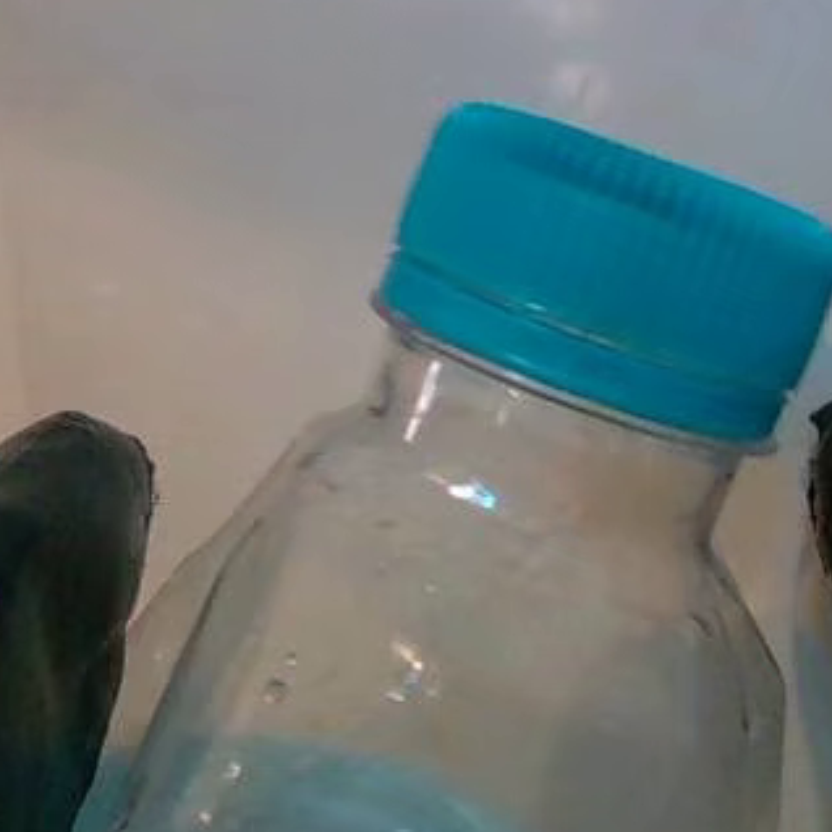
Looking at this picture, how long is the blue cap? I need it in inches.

~1.3 in

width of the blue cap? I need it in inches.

~0.7 in

